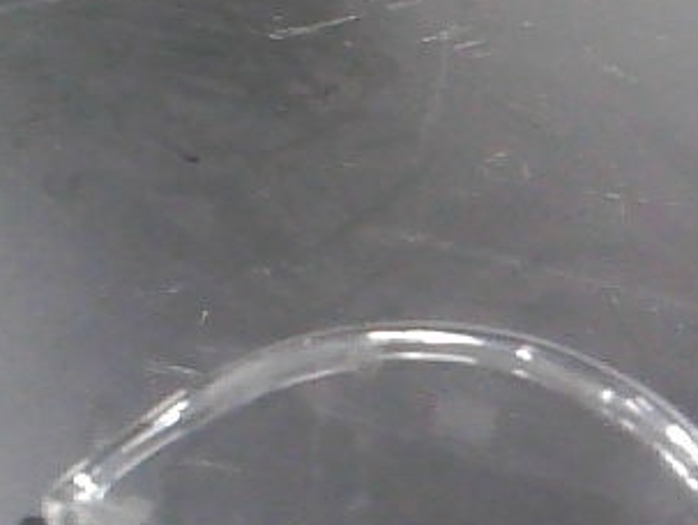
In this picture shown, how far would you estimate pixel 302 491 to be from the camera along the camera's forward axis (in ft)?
0.408

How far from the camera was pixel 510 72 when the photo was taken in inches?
13.54

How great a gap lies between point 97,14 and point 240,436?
0.970 feet

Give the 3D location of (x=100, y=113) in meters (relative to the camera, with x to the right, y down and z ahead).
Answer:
(-0.070, -0.042, 0.328)

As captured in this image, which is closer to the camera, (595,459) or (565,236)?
(595,459)

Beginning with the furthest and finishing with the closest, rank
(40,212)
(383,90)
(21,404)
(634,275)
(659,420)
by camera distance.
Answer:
(383,90), (40,212), (634,275), (21,404), (659,420)

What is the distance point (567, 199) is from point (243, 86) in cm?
11.1

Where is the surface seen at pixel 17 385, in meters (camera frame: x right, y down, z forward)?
(-0.065, 0.024, 0.229)

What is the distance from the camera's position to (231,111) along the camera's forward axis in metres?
0.327

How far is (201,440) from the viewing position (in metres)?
0.120

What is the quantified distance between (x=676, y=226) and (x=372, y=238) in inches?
2.87

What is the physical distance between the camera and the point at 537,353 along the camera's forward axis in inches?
8.96

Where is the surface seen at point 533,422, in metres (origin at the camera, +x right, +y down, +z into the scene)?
(0.020, 0.017, 0.120)

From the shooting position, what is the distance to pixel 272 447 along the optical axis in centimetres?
12.3

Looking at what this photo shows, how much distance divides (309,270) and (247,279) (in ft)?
0.046

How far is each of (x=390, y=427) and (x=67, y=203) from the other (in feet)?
0.591

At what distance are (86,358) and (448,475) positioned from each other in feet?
0.420

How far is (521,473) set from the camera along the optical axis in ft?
0.392

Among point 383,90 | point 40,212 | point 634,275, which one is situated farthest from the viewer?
point 383,90

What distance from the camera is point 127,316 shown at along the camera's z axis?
24.6cm

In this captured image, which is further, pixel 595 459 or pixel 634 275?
pixel 634 275

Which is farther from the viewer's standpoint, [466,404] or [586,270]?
[586,270]

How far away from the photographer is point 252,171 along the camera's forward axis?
298 mm
